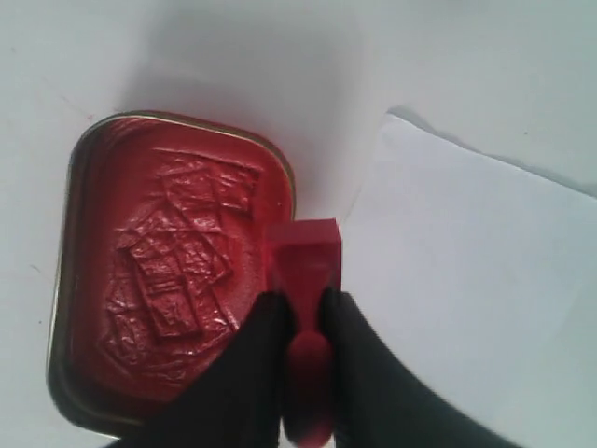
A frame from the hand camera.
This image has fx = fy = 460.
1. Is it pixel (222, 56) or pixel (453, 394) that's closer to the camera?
Pixel (222, 56).
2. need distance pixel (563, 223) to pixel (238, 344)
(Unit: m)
0.162m.
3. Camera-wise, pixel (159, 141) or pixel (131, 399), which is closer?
Pixel (159, 141).
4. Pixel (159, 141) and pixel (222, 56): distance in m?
0.040m.
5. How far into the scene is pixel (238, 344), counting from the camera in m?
0.089m.
